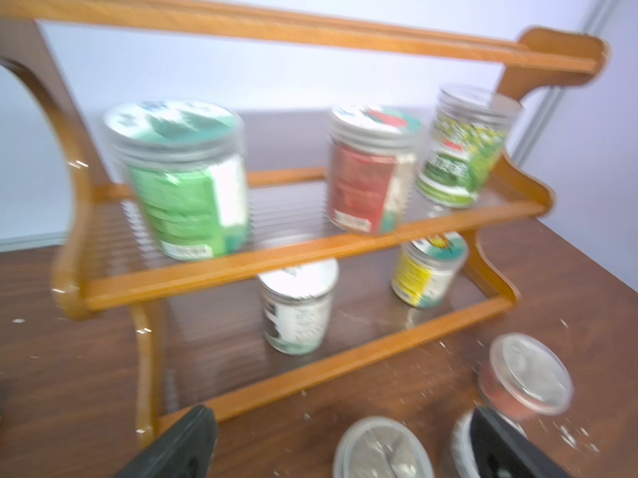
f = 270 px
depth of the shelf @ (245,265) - 20.5 centimetres.
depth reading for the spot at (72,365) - 29.9 centimetres.
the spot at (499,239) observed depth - 52.1 centimetres.
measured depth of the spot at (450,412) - 28.1 centimetres.
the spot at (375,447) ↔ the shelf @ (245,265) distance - 17.1 centimetres.
